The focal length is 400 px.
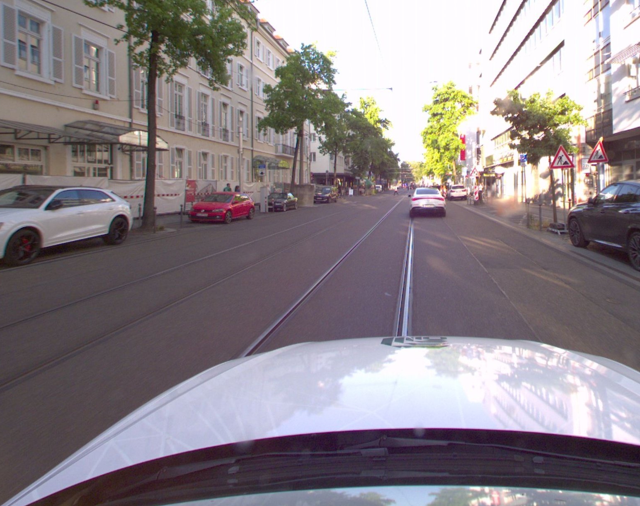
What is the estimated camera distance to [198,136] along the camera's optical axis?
27.7 meters

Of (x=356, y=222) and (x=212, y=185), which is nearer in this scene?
(x=356, y=222)

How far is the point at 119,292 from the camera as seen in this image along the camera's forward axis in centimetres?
702

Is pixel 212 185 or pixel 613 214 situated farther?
pixel 212 185

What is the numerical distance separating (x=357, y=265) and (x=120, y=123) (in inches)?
700

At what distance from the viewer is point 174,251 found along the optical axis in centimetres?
1127

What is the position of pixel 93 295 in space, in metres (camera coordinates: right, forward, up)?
(-3.19, 6.94, -0.53)

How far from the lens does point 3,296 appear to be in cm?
726

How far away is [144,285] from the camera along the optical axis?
7.47 m

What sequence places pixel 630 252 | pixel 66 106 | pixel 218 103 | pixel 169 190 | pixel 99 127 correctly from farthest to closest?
pixel 218 103 > pixel 169 190 > pixel 99 127 > pixel 66 106 > pixel 630 252

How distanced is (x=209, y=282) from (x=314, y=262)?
202 centimetres

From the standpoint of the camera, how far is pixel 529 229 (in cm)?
1299

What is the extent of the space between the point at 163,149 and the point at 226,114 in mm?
12465

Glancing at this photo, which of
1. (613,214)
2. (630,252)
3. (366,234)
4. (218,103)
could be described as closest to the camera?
(630,252)

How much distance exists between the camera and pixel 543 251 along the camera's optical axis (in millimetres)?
8597

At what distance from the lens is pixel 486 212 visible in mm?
21449

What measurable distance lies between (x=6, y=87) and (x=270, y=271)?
14.2 metres

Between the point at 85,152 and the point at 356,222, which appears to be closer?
the point at 356,222

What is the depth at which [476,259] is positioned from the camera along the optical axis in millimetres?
8027

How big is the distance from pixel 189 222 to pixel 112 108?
6410 mm

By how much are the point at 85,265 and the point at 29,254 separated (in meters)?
1.80

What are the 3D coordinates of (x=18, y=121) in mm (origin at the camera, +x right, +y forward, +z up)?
(-10495, 16486, 4803)

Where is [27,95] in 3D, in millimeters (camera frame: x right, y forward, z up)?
(-10355, 16518, 5779)
